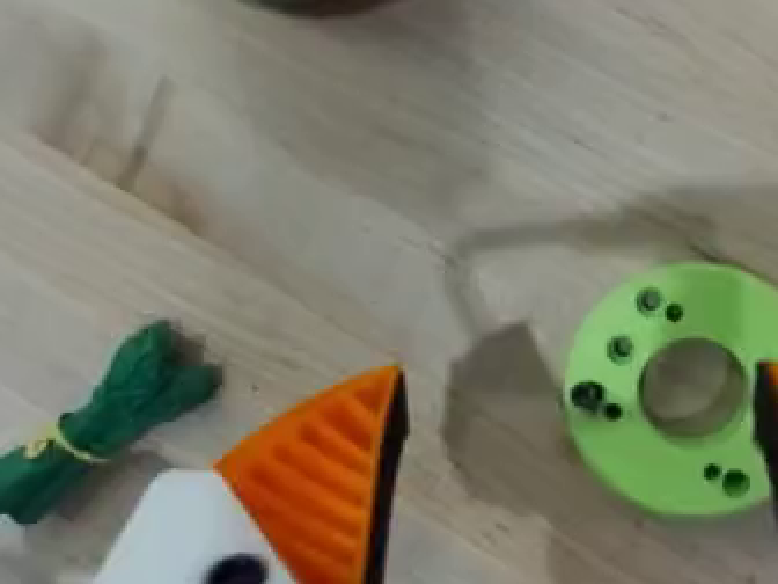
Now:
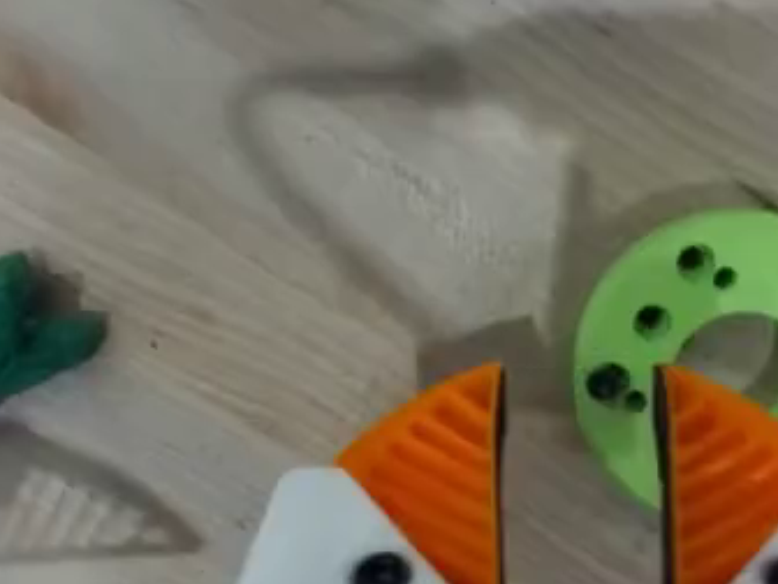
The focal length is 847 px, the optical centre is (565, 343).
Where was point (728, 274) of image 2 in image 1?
[676, 309]
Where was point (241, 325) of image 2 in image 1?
[319, 370]
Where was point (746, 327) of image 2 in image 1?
[698, 351]
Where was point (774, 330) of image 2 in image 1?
[723, 353]
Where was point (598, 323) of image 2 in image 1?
[581, 350]
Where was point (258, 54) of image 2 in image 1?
[333, 173]
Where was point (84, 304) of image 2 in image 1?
[206, 359]
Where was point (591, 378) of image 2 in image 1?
[574, 394]
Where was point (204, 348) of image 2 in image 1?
[291, 389]
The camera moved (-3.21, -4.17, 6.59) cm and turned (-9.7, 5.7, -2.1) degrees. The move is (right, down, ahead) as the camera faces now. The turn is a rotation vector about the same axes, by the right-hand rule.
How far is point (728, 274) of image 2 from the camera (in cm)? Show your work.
Same point in image 1: (676, 309)
Lens distortion: small
Corrected for the turn = (676, 309) rotated by (9.7, -5.7, 2.1) degrees = (596, 166)
Parallax in x = 596 - 728 = -132 px
Pixels from centre = 596 - 565 = 31 px
Depth = (focal length * move right - pixels from centre * move ahead) / parallax = (847 * (-3.21) - 31 * 6.59) / (-132) = (-2718.87 - 204.29) / (-132) = -2923.16 / (-132) = 22.1 cm
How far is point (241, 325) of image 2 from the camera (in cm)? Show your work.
Same point in image 1: (319, 370)
Lens distortion: small
Corrected for the turn = (319, 370) rotated by (9.7, -5.7, 2.1) degrees = (223, 213)
Parallax in y = 213 - 325 = -112 px
Pixels from centre = 213 - 343 = -130 px
Depth = (focal length * move down - pixels from centre * move ahead) / parallax = (847 * (-4.17) - (-130) * 6.59) / (-112) = (-3531.99 - (-856.7)) / (-112) = -2675.29 / (-112) = 23.9 cm
